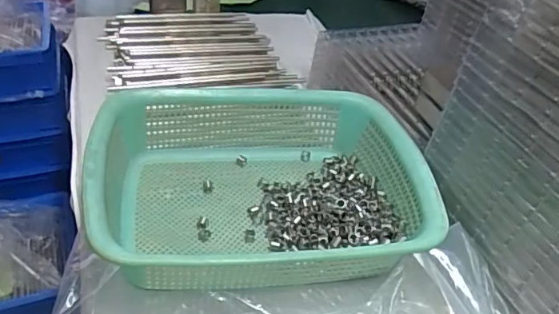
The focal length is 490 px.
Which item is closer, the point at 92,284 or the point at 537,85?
the point at 537,85

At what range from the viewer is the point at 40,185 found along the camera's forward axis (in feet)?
3.909

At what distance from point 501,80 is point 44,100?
3.260 feet

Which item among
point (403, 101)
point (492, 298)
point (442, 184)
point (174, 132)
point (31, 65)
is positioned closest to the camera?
point (492, 298)

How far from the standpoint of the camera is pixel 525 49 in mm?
366

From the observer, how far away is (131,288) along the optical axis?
1.321ft

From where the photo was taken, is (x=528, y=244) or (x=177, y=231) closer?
(x=528, y=244)

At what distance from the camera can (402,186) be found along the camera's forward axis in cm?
48.7

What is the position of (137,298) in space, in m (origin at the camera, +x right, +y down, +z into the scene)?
(-0.118, 0.117, 0.396)

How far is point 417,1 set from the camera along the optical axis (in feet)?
3.489

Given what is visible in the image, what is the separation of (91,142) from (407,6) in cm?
83.8

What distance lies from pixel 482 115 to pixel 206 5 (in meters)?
0.565

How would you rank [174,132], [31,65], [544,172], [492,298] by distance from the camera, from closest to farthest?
[544,172]
[492,298]
[174,132]
[31,65]

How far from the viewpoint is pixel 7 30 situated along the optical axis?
1044mm

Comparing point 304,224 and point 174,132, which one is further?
point 174,132

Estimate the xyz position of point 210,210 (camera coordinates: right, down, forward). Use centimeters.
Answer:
(-7.0, 5.4, 49.0)

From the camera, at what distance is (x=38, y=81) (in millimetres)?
1062

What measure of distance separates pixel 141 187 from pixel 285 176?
0.152 meters

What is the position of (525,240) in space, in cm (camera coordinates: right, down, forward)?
(18.2, 6.3, 37.3)

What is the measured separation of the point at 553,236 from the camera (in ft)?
1.150

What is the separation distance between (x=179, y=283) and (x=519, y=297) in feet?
0.889

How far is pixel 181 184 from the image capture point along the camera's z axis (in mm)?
509

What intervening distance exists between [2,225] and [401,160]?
2.826ft
